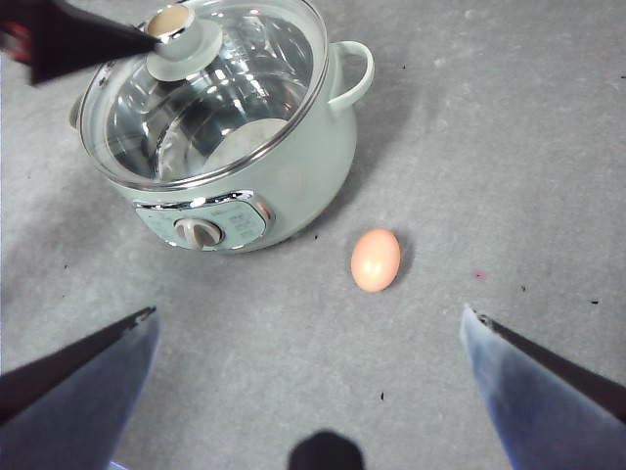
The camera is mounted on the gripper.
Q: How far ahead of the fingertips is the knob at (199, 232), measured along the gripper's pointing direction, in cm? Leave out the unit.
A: 23.2
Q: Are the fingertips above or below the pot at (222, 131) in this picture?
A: Below
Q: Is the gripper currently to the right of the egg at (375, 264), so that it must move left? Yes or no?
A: No
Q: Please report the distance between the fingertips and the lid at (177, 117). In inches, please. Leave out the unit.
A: 15.8
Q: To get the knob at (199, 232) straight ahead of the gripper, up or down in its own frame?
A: down
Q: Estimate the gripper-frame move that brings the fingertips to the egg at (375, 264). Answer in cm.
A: right 4.7, then down 8.9, then forward 22.7
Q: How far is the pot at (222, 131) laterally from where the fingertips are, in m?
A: left 0.110
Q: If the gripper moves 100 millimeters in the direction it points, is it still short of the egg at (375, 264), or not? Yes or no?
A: Yes
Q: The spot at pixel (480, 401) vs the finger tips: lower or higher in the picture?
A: Lower
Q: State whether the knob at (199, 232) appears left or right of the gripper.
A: left
